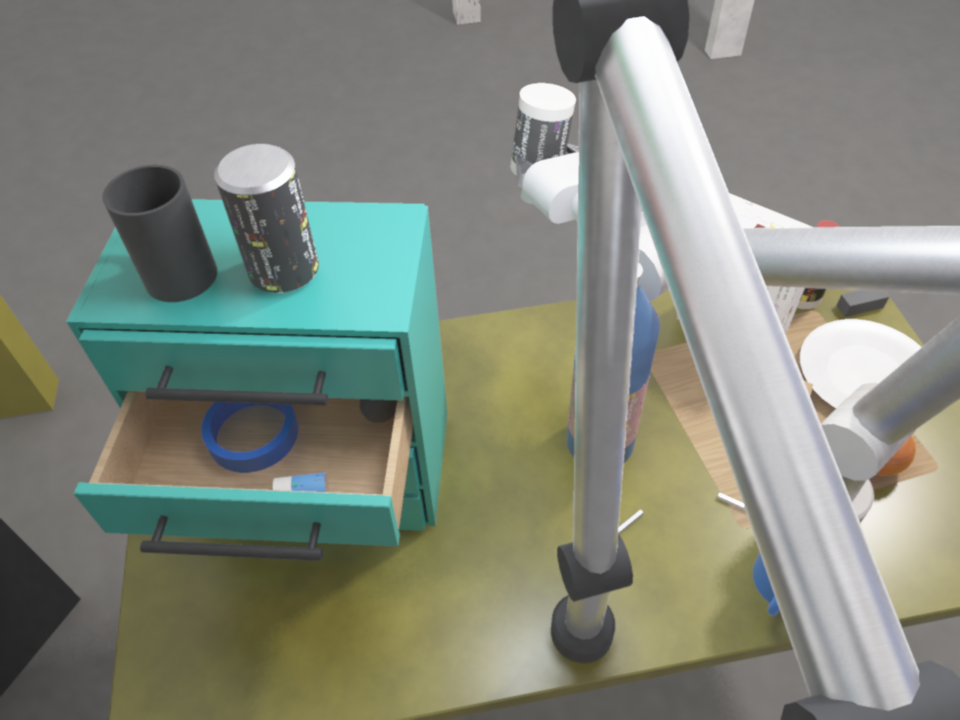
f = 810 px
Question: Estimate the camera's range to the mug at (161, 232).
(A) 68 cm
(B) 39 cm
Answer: (A) 68 cm

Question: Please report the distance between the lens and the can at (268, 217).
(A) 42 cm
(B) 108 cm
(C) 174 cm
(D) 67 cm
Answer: (D) 67 cm

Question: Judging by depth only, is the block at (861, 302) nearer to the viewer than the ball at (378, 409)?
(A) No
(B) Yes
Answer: (A) No

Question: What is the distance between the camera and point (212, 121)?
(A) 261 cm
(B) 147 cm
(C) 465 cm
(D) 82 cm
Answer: (A) 261 cm

